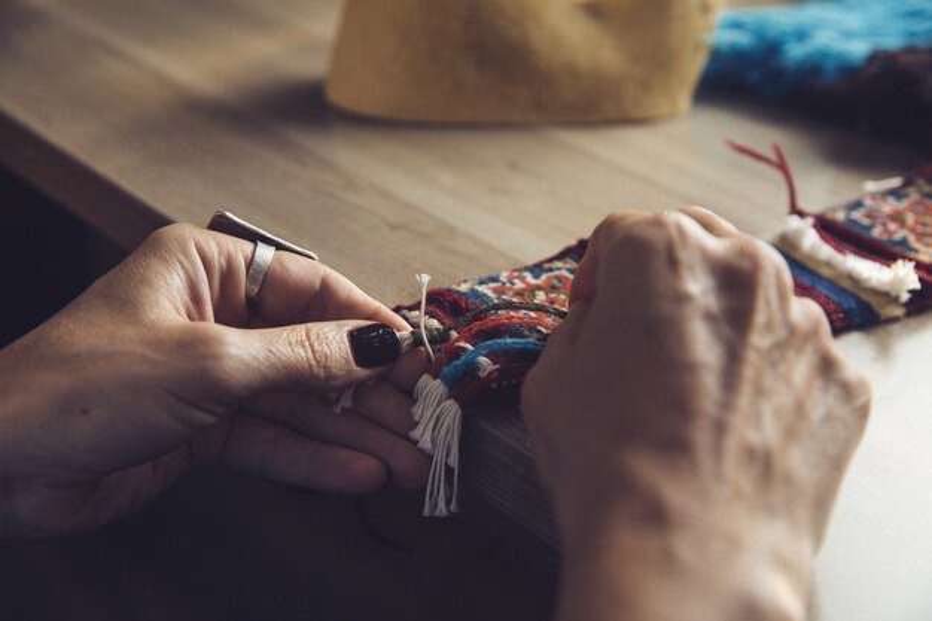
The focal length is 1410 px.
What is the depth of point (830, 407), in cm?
39.0
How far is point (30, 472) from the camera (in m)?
0.41
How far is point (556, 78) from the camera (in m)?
0.61
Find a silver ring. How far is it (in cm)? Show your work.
Position in the image: (258, 270)
Opposite edges: (249, 301), (265, 243)
Apparent size = √((265 − 249)² + (301 − 243)²) = 60 px
Physical size ≈ 1.9 cm
Distance = focal length × physical size / apparent size = 1410 × 1.9 / 60 = 44.6 cm
